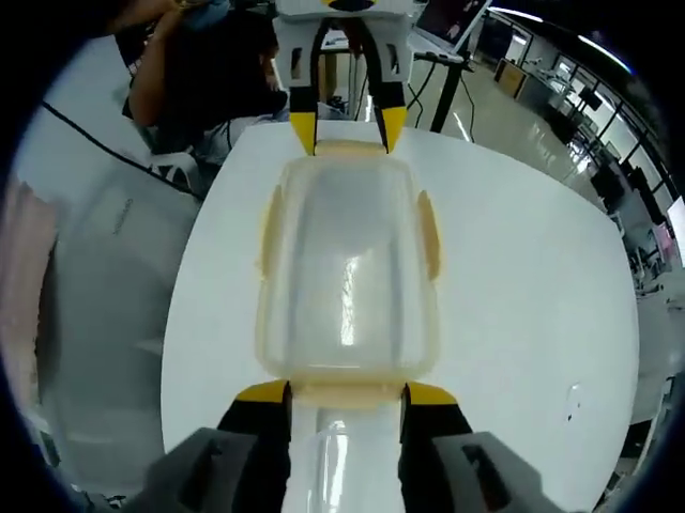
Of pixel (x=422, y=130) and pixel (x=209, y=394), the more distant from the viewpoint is pixel (x=422, y=130).
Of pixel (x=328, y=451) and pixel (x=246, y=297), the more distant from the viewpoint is pixel (x=246, y=297).
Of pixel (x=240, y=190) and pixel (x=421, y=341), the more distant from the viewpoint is pixel (x=240, y=190).
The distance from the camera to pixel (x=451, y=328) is 0.217 m.
